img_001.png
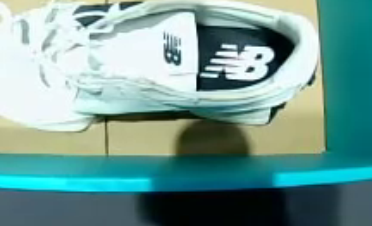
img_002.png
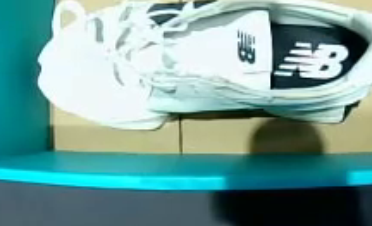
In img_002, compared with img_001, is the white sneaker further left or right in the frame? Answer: Right
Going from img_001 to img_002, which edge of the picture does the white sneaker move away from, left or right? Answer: Left
